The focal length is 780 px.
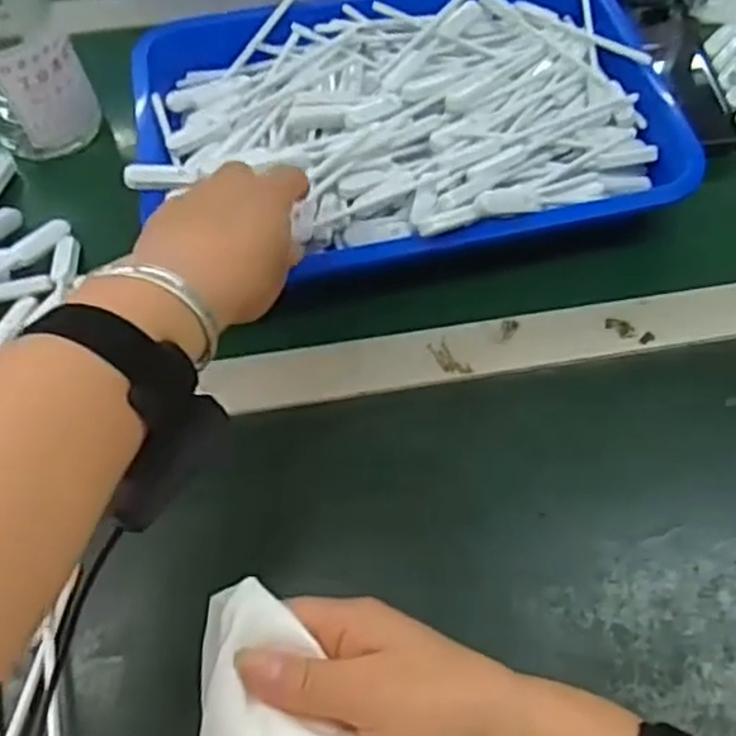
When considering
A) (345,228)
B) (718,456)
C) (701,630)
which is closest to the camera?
(701,630)

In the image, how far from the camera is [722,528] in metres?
0.405

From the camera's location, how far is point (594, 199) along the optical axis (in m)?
0.513

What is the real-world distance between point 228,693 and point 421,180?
335 mm

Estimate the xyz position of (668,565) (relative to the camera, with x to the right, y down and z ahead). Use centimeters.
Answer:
(16.1, 10.6, 39.9)

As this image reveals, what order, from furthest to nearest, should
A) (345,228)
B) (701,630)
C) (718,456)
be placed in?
(345,228)
(718,456)
(701,630)

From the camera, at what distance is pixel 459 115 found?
0.542 m

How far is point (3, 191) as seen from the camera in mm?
590

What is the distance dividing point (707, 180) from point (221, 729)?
49.3 centimetres

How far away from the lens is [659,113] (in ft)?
1.730

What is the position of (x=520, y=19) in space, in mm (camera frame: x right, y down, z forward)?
(121, -273, 612)

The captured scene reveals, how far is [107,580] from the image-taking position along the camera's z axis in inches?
16.36

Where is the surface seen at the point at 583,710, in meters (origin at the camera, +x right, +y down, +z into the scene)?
(0.090, 0.142, 0.311)

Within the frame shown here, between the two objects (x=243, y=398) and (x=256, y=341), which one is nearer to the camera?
(x=243, y=398)

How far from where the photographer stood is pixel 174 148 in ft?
1.824

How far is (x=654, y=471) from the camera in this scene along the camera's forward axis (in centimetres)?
42.1

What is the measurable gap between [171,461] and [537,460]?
202 millimetres

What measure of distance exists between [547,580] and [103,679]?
233mm

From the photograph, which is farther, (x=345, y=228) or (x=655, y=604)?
(x=345, y=228)

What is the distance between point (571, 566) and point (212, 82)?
1.425ft

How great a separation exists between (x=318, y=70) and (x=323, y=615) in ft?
1.328

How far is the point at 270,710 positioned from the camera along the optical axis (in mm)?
314

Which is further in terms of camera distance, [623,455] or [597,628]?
[623,455]
